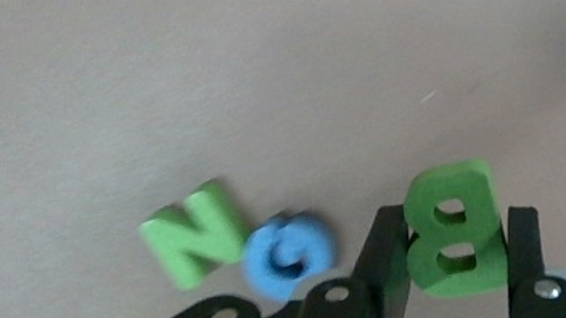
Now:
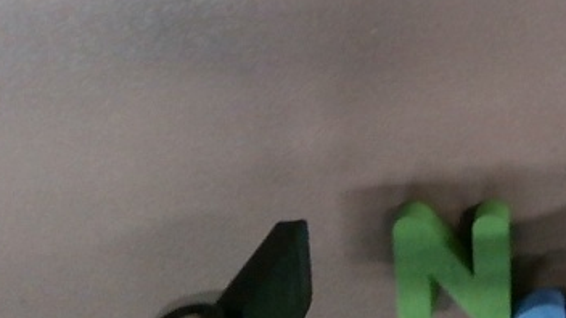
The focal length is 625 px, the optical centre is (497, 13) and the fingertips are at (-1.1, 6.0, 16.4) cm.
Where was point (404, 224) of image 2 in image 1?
[147, 224]
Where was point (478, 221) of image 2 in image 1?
[187, 200]
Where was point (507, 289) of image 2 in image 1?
[234, 233]
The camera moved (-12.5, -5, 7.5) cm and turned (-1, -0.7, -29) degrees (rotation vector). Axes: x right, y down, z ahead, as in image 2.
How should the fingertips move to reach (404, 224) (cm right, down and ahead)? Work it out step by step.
In image 1: (147, 224)
Lens distortion: small
Corrected for the turn = (147, 224) rotated by (1, 0.7, 29) degrees = (103, 19)
Disparity in x = 103 - 404 = -301 px
Pixels from centre = 103 - 497 = -394 px
Depth = (focal length × move right - pixels from centre × move ahead) / disparity = (625 × (-12.5) - (-394) × 7.5) / (-301) = (-7812.5 - (-2955)) / (-301) = -4857.5 / (-301) = 16.1 cm
Right of the camera = (x - centre x) × depth / focal length = (404 - 497) × 16.1 / 625 = -2.4 cm
Down from the camera = (y - centre y) × depth / focal length = (224 - 13) × 16.1 / 625 = 5.4 cm
From the fingertips = (right, down, depth) - fingertips = (-2.4, 5.4, 16.1) - (-1.1, 6.0, 16.4) = (-1.3, -0.6, -0.3) cm
Is that point where the fingertips would close? yes
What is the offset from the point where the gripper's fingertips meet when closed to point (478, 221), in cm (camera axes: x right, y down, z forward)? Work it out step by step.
In image 1: (187, 200)
Lens distortion: small
Corrected for the turn = (187, 200) rotated by (1, 0.7, 29) degrees = (149, 18)
Disparity in x = 149 - 478 = -329 px
Pixels from centre = 149 - 497 = -348 px
Depth = (focal length × move right - pixels from centre × move ahead) / disparity = (625 × (-12.5) - (-348) × 7.5) / (-329) = (-7812.5 - (-2610)) / (-329) = -5202.5 / (-329) = 15.8 cm
Right of the camera = (x - centre x) × depth / focal length = (478 - 497) × 15.8 / 625 = -0.5 cm
Down from the camera = (y - centre y) × depth / focal length = (221 - 13) × 15.8 / 625 = 5.3 cm
From the fingertips = (right, down, depth) - fingertips = (-0.5, 5.3, 15.8) - (-1.1, 6.0, 16.4) = (0.6, -0.7, -0.6) cm
Is that point where the fingertips would close? yes
